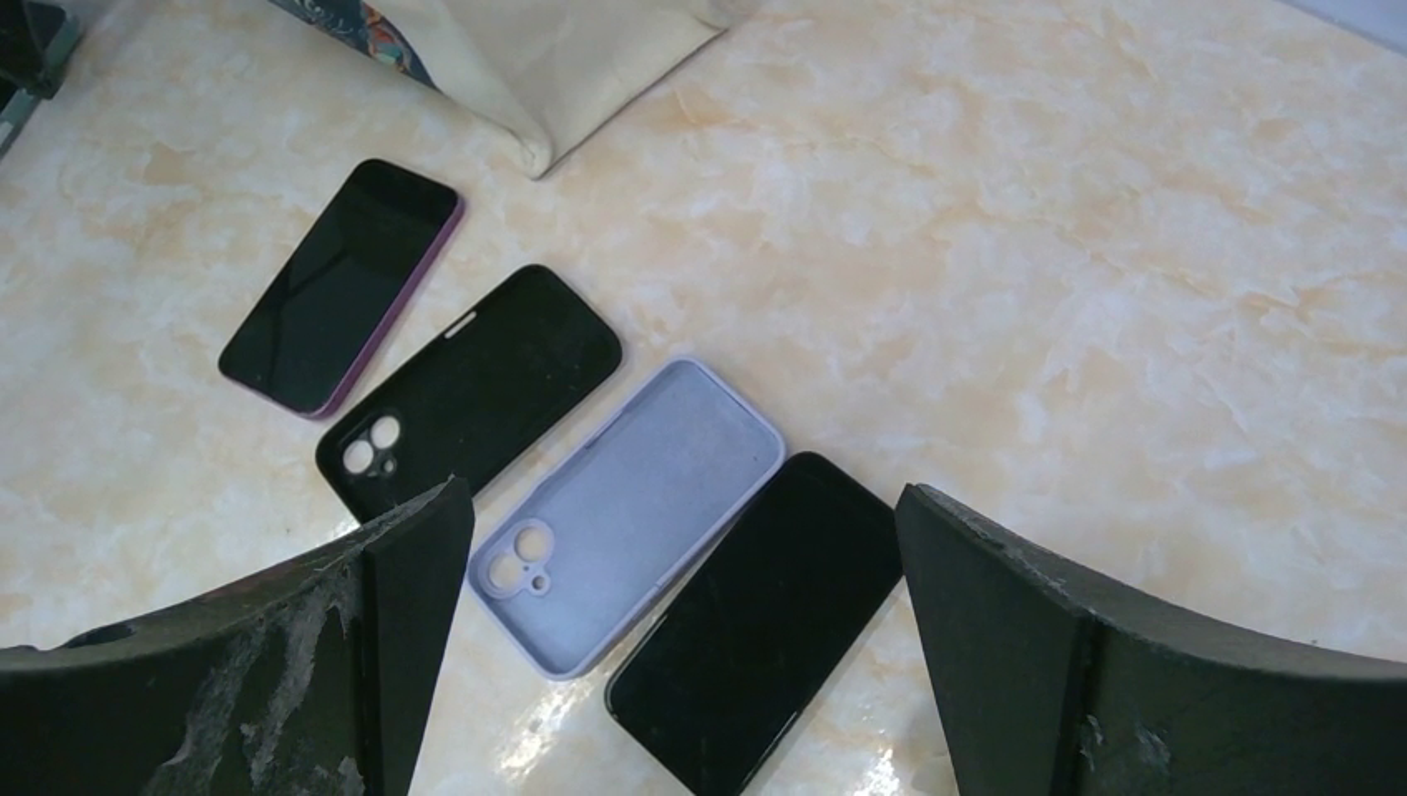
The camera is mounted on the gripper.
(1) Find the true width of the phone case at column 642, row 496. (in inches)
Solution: 3.0 inches
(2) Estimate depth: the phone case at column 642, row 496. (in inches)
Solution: 13.3 inches
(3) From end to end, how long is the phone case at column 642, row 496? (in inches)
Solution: 6.0 inches
